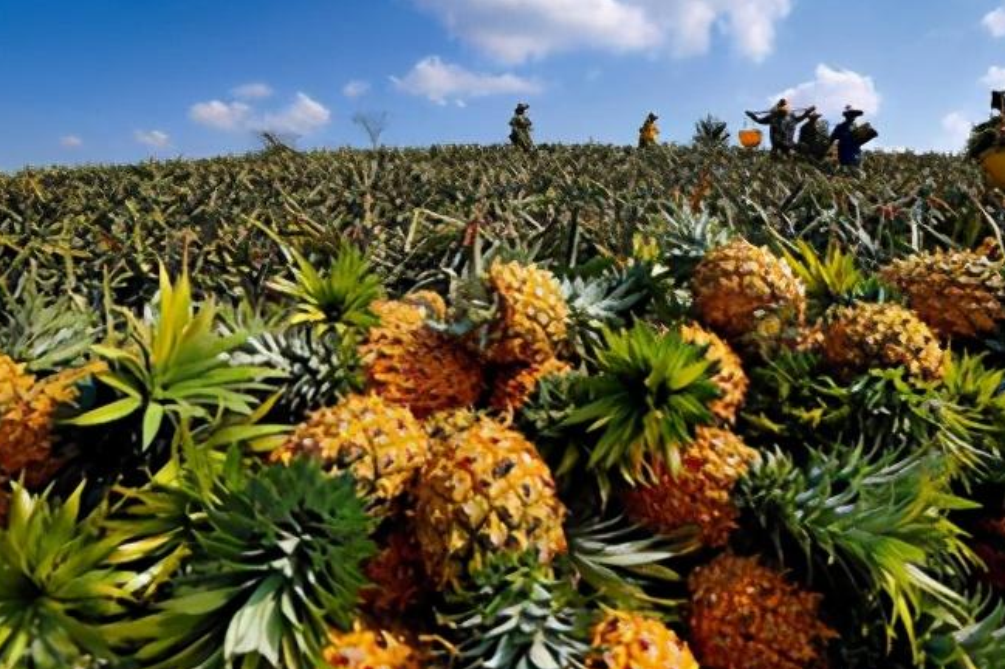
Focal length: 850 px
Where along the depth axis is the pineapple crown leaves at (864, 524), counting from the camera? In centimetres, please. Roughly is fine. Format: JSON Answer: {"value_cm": 73}
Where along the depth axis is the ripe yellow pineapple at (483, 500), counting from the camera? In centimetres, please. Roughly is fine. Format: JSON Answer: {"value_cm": 67}
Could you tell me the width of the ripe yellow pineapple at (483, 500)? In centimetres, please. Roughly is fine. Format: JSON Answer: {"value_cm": 13}
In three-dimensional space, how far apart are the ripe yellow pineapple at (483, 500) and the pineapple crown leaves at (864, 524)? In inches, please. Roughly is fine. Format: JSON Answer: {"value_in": 13}
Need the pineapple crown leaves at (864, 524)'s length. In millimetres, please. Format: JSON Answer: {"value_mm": 212}
